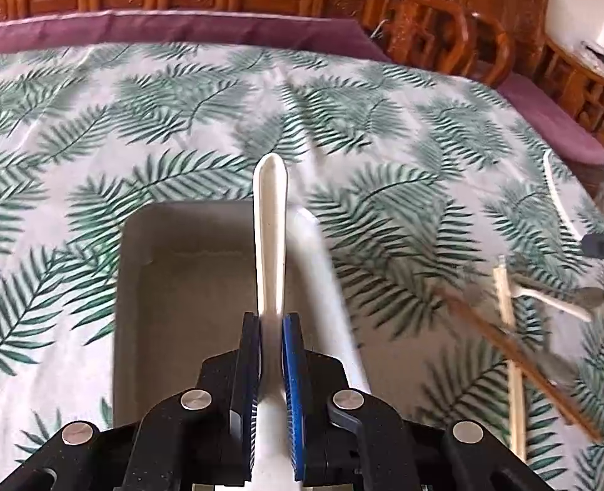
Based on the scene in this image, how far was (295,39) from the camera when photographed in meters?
0.900

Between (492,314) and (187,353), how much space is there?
0.804 ft

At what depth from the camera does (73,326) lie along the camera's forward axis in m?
0.213

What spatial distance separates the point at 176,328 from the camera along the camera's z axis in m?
0.229

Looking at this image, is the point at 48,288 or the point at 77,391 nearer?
the point at 77,391

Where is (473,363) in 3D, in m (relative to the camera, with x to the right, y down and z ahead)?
(0.131, 0.090, 0.263)

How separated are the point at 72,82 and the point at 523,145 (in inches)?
26.67

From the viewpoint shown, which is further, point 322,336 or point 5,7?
point 5,7

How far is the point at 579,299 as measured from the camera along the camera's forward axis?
339 millimetres

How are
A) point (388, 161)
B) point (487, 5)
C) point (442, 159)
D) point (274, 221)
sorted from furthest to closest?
1. point (487, 5)
2. point (442, 159)
3. point (388, 161)
4. point (274, 221)

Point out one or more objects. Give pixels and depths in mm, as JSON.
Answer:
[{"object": "metal spoon", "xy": [557, 367], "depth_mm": 275}, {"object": "ladle", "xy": [561, 204], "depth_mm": 459}, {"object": "grey rectangular tray", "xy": [172, 242], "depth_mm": 249}, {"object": "white spoon", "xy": [269, 242], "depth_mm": 122}, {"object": "white fork", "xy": [554, 301], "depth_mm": 318}, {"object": "purple underlay", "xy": [122, 29], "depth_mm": 788}]

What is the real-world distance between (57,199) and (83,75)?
0.241 m

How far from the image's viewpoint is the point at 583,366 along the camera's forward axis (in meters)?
0.282

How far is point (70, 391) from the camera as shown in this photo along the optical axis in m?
0.186

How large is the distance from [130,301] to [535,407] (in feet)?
1.008

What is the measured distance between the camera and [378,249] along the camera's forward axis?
1.045ft

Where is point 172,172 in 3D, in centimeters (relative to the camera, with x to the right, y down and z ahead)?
(-11.5, -6.5, 32.3)

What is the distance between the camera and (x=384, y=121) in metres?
0.468
